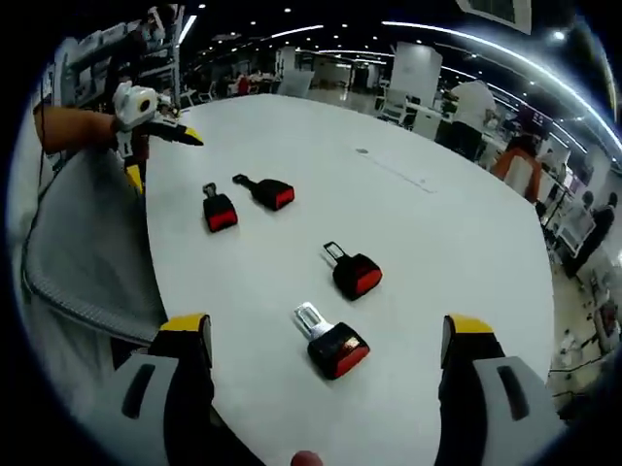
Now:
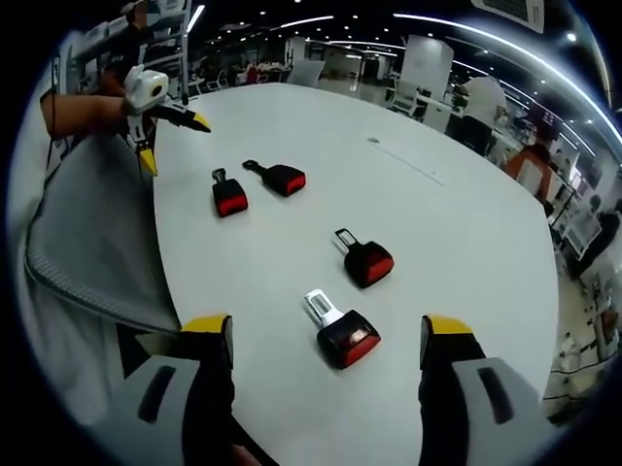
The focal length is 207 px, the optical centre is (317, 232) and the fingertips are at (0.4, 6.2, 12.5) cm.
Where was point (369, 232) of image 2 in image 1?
[358, 245]
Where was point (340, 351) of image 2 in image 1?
[330, 362]
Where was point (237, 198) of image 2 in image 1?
[227, 213]
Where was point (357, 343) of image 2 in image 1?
[346, 354]
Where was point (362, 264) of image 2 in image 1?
[351, 276]
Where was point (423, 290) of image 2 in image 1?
[413, 299]
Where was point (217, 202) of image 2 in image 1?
[207, 217]
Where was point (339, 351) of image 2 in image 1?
[329, 363]
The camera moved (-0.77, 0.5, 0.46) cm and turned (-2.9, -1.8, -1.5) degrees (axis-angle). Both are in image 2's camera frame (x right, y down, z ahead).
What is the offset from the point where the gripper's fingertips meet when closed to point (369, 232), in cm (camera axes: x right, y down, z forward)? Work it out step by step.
Match in image 1: (358, 245)
Lens distortion: small
Without the rotation = (358, 245) rotated by (2.9, 1.8, 1.5) degrees = (364, 236)
Parallax in x = 364 - 369 = -5 px, too small to triangulate
Depth ≈ 33.1 cm
Right of the camera ≈ 8.6 cm
Down from the camera ≈ -0.1 cm
From the fingertips = (right, down, depth) - fingertips = (8.6, -0.1, 33.1) - (0.4, 6.2, 12.5) = (8.2, -6.3, 20.6) cm
Is that point where the fingertips would close? no
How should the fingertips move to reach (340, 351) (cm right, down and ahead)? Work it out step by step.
Match in image 1: (330, 362)
Lens distortion: too large to triangulate
Depth ≈ 17.5 cm
Right of the camera ≈ 2.2 cm
Down from the camera ≈ 11.5 cm
From the fingertips = (right, down, depth) - fingertips = (2.2, 11.5, 17.5) - (0.4, 6.2, 12.5) = (1.8, 5.3, 5.0) cm
Is that point where the fingertips would close? no
